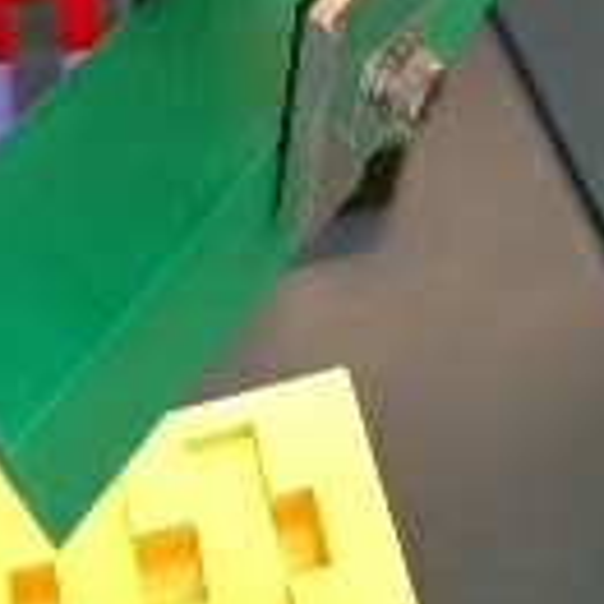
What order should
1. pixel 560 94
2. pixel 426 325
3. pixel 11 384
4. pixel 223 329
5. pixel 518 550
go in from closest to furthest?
pixel 11 384 → pixel 223 329 → pixel 518 550 → pixel 426 325 → pixel 560 94

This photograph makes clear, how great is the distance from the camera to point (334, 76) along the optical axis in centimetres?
12.1

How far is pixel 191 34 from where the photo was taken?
149 millimetres

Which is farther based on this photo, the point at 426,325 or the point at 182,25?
the point at 426,325

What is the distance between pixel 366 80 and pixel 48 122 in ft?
0.202

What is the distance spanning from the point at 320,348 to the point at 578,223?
0.216 m

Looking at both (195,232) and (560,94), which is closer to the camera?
(195,232)

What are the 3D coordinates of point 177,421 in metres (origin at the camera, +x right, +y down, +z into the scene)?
(-0.067, 0.049, 0.389)

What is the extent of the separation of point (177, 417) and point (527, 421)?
23.0 centimetres

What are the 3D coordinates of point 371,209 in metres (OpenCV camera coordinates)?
(0.049, -0.051, 0.542)

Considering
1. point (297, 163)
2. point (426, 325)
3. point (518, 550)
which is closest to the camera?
point (297, 163)

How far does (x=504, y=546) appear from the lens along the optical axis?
17.60 inches

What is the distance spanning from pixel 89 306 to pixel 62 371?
10 millimetres

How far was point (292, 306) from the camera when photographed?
0.497 meters

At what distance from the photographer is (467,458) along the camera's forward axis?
1.536ft

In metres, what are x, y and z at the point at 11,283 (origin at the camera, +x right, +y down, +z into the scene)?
(-0.051, -0.002, 0.120)

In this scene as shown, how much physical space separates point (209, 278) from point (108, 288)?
2.4 cm

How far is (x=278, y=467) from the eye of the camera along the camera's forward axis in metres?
0.388

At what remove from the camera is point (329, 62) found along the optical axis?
0.393 feet

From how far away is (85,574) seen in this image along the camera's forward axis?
35.5 cm

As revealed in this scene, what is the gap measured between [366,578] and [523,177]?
30.3 cm

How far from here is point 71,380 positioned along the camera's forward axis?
117mm

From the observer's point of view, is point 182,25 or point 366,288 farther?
point 366,288
